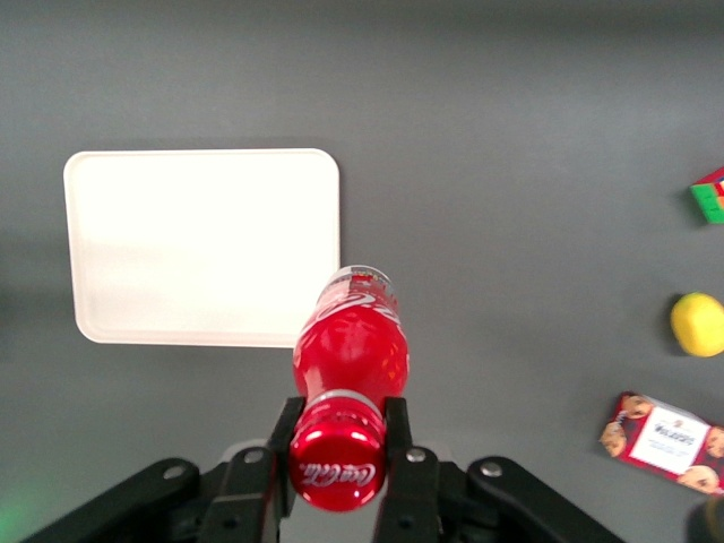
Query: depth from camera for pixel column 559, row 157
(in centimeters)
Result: 56 centimeters
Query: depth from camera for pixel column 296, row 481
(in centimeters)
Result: 12 centimeters
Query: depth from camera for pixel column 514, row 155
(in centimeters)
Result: 56 centimeters
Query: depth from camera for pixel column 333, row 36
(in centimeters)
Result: 55 centimeters
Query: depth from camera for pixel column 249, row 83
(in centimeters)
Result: 57 centimeters
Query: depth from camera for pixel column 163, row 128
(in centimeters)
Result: 58 centimeters
